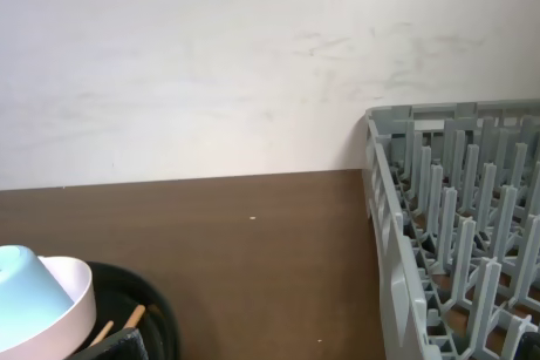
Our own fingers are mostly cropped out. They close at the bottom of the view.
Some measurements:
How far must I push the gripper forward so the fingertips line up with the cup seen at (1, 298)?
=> about 0.154 metres
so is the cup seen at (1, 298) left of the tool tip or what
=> yep
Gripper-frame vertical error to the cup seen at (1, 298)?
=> 0.105 metres down
